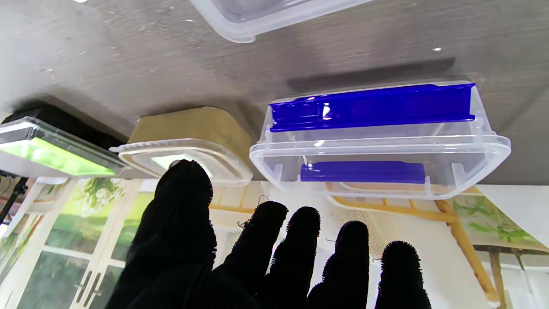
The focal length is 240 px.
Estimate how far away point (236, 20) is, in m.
0.162
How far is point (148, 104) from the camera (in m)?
0.290
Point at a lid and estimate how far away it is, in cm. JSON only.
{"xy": [176, 150], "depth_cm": 26.2}
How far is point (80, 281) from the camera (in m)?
0.559
